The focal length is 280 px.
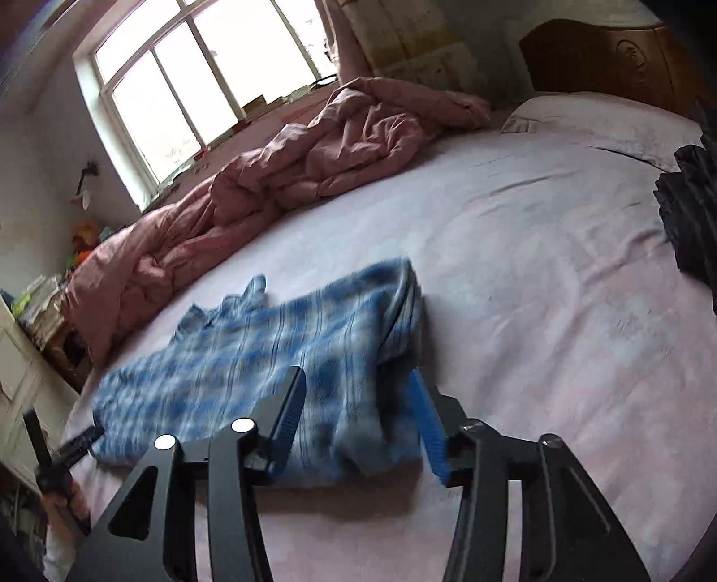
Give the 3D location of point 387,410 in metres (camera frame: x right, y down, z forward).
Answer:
(0.018, 0.067, 0.159)

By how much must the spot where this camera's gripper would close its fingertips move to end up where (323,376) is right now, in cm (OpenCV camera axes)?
(-2.3, 1.0, 3.7)

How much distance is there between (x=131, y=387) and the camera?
28.2 centimetres

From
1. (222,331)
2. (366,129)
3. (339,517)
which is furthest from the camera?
(366,129)

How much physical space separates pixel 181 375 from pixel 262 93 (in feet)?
4.361

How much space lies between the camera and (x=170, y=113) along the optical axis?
1.027 metres

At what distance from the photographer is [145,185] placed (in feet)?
4.109

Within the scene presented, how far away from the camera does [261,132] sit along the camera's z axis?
1.044m

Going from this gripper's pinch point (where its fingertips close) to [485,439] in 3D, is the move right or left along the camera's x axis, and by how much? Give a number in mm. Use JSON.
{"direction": "right", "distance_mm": 36}

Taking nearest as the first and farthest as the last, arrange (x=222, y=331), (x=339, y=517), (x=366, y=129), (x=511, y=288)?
(x=339, y=517)
(x=511, y=288)
(x=222, y=331)
(x=366, y=129)

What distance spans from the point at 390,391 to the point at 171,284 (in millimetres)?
706

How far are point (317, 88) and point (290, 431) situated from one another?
1341 millimetres

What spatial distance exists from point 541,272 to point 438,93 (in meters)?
0.783

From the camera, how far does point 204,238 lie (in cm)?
63.5

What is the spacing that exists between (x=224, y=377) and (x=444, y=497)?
0.205 metres

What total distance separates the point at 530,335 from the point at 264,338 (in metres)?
0.229

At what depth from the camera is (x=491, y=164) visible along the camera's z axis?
435 mm

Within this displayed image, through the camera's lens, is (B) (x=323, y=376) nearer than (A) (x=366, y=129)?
Yes

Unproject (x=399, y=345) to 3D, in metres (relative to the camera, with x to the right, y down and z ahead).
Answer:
(0.027, 0.029, 0.179)

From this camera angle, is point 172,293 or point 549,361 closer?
point 549,361

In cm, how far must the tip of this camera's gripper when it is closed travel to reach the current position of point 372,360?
3.2

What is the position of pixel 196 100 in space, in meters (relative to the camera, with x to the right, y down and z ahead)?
(-0.887, -1.106, 1.013)

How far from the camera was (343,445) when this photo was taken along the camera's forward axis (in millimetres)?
129

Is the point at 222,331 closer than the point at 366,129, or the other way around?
the point at 222,331

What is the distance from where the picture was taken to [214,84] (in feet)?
3.203

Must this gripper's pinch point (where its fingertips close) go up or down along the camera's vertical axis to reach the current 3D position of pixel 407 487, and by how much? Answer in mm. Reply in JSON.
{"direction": "down", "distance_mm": 69}

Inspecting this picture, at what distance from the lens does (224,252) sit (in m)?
0.644
